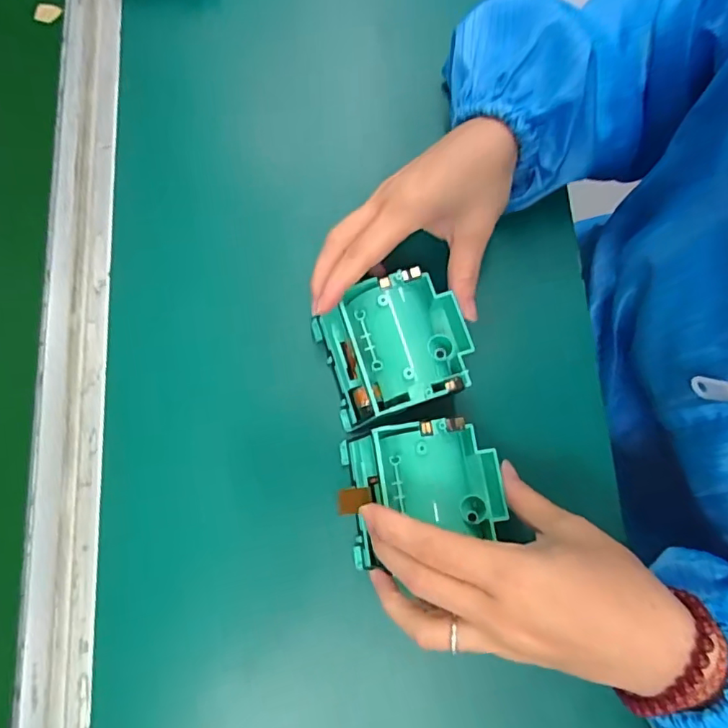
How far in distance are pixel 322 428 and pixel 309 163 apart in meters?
0.405

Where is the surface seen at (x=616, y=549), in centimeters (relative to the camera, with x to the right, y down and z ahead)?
(10.9, 8.0, 23.1)

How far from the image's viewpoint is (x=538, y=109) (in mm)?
281

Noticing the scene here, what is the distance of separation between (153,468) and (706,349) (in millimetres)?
749

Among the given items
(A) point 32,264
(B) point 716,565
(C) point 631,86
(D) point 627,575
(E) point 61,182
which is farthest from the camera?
(A) point 32,264

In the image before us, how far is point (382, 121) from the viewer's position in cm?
76.8

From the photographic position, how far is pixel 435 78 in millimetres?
722

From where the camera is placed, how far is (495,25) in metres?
0.309

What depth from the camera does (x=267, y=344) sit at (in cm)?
85.4

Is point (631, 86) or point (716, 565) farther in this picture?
point (631, 86)

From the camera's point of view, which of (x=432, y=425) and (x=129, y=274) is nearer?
(x=432, y=425)

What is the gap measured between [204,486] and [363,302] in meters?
0.617

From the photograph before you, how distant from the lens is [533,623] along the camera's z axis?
21.7 cm

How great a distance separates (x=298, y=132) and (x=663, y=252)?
0.572 m

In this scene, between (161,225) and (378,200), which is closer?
(378,200)

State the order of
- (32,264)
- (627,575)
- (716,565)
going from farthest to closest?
(32,264), (716,565), (627,575)

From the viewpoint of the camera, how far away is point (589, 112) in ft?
0.953

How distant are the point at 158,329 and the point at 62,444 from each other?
1.678 feet

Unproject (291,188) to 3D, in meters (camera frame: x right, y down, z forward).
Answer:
(-0.106, -0.258, 0.787)

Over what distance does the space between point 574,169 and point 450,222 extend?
0.290 feet

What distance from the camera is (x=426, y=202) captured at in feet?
0.908

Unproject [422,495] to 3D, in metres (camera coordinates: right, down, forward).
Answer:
(0.030, 0.068, 0.278)

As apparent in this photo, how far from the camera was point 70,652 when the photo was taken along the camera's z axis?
0.287 metres
